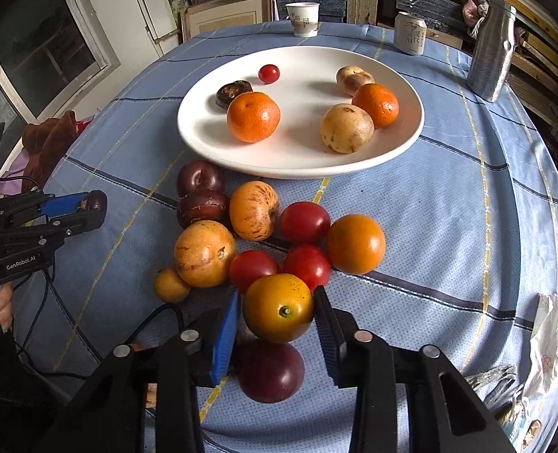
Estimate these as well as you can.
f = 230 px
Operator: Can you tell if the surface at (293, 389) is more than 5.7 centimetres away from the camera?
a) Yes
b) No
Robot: a)
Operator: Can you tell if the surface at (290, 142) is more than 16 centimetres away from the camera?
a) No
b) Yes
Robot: b)
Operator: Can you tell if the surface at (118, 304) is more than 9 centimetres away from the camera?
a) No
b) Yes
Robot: b)
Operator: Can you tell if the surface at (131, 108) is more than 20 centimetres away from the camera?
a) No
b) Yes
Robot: b)
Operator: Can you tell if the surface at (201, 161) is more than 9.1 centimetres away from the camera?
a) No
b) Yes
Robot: b)
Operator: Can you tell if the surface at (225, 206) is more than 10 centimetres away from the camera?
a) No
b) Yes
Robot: b)
